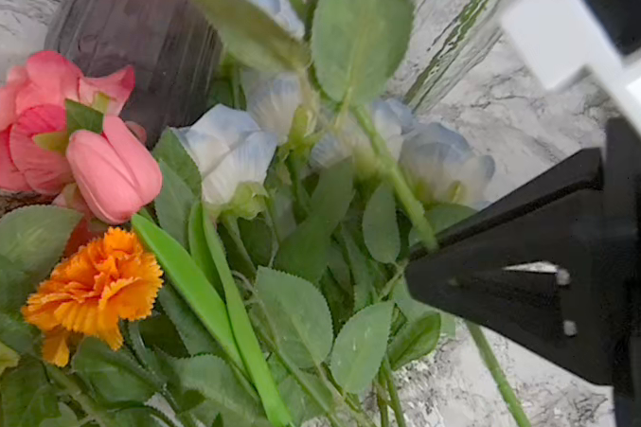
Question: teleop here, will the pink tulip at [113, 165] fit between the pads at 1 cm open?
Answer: no

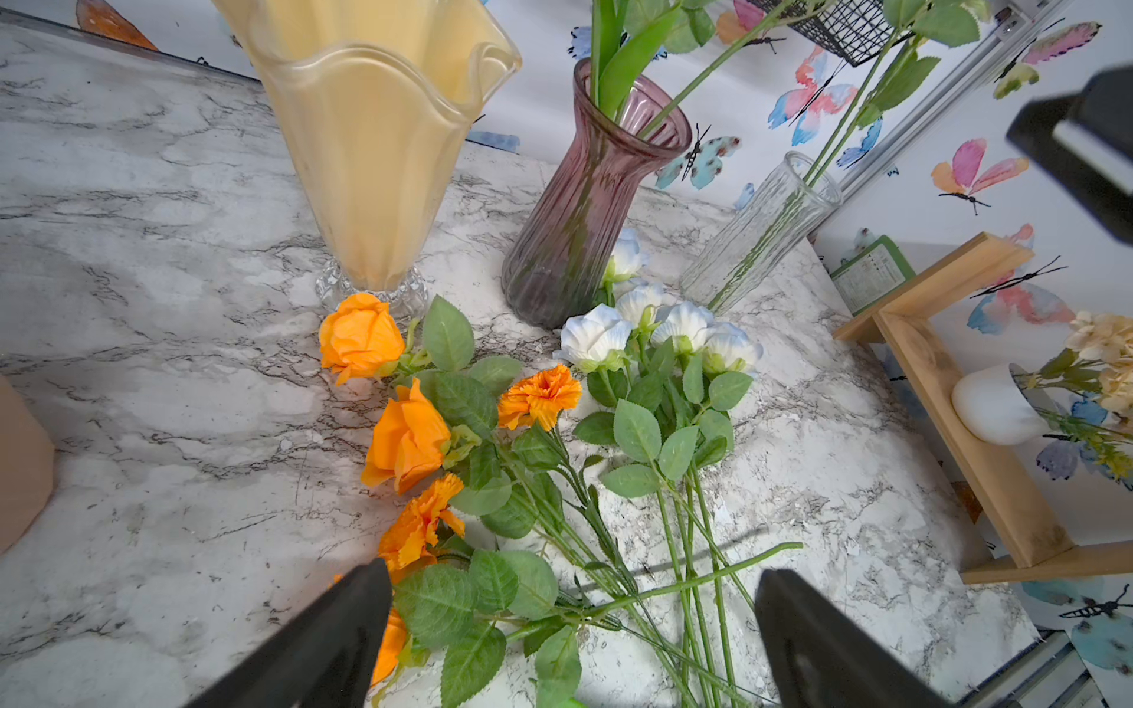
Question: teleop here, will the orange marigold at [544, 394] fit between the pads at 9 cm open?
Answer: yes

